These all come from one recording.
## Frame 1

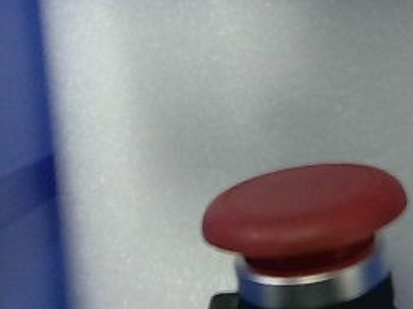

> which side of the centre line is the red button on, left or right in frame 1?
Right
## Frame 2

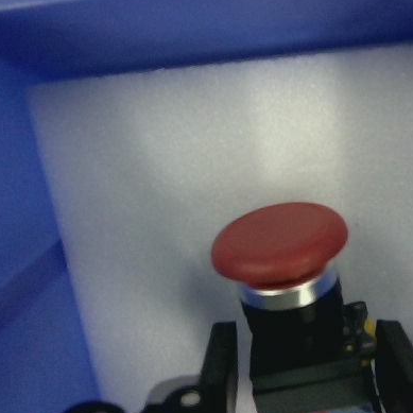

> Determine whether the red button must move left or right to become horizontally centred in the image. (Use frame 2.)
Left
